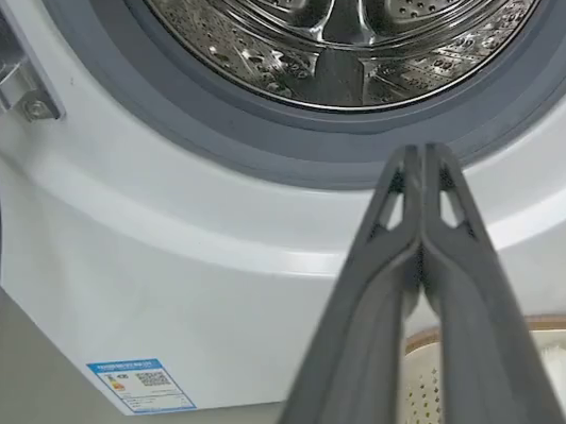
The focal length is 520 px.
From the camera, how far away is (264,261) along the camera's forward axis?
445 millimetres

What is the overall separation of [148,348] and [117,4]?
313 mm

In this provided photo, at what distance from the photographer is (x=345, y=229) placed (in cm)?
42.7

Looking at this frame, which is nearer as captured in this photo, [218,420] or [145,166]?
[145,166]

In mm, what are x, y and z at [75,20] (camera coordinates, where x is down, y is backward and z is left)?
(-110, -324, 117)

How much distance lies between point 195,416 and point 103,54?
0.451 metres

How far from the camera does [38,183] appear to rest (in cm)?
39.9

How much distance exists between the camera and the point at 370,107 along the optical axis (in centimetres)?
44.2

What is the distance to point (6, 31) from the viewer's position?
0.332 m

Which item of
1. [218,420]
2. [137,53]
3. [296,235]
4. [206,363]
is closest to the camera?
[137,53]

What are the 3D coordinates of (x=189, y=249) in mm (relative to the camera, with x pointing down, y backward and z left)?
(27, -439, 68)

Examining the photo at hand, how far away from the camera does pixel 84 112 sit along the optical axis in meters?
0.375

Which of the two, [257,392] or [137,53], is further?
[257,392]

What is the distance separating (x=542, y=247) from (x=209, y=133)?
0.264 metres

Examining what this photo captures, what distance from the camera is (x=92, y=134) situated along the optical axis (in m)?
0.388

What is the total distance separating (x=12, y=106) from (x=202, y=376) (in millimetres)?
327

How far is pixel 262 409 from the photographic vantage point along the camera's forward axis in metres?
0.642

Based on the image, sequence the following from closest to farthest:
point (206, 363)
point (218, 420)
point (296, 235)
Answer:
point (296, 235)
point (206, 363)
point (218, 420)

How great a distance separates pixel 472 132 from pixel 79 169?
27.3cm

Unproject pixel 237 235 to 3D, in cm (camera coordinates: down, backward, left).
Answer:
(1.7, -44.2, 3.4)

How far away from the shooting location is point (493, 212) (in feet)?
1.289

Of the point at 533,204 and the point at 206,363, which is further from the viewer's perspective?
the point at 206,363

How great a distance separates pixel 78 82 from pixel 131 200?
100 millimetres
